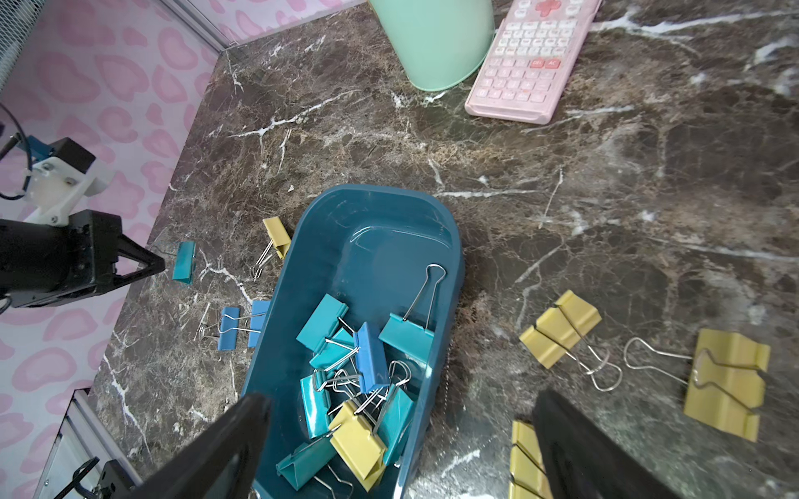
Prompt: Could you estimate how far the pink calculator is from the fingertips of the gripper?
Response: ~30.1 cm

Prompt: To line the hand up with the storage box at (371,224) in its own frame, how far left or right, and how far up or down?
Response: Left 3.0 cm, down 2.4 cm

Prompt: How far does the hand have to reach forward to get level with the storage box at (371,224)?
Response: ~22.1 cm

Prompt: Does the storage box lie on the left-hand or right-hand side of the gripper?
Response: Left

